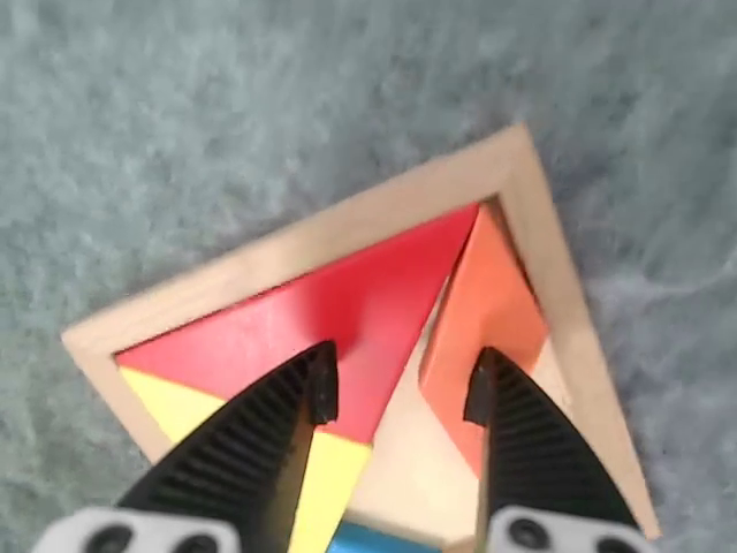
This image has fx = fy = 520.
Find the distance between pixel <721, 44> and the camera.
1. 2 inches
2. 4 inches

2. 4 inches

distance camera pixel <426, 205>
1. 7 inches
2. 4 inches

2. 4 inches

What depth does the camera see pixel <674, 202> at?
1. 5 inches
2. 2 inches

1. 5 inches

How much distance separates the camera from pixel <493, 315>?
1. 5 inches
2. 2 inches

1. 5 inches

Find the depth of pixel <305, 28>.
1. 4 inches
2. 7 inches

1. 4 inches

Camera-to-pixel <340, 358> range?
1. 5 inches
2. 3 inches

1. 5 inches

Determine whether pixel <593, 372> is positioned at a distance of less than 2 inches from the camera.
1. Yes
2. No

2. No

